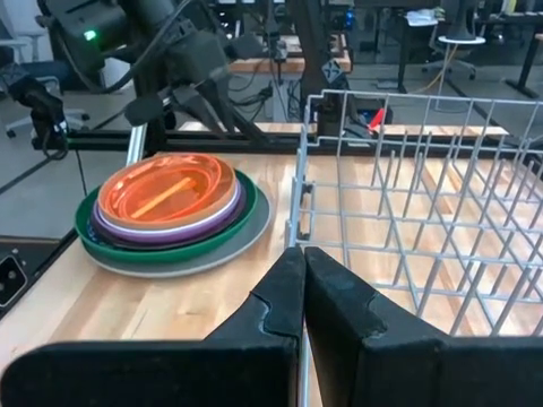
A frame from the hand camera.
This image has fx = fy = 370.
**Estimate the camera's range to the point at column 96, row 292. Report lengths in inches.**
16.8 in

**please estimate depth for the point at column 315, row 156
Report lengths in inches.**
29.0 in

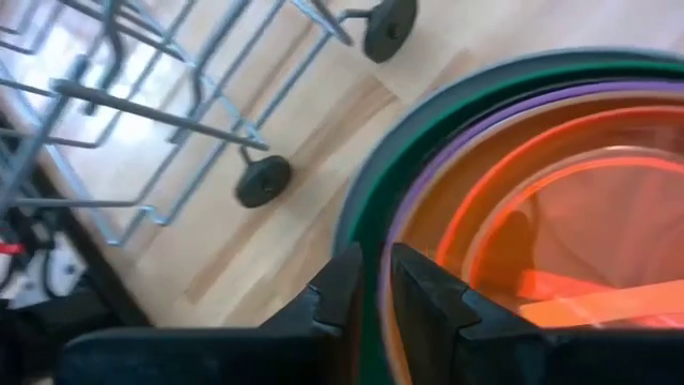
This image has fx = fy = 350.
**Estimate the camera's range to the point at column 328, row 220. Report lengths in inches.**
9.8 in

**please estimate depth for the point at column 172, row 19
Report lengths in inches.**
11.6 in

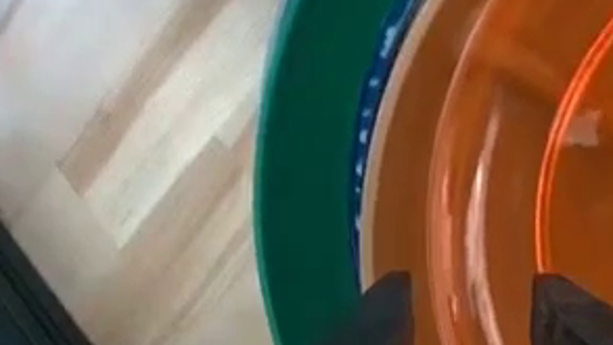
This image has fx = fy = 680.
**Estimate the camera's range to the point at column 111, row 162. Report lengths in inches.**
10.7 in

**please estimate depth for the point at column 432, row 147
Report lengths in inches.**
4.9 in

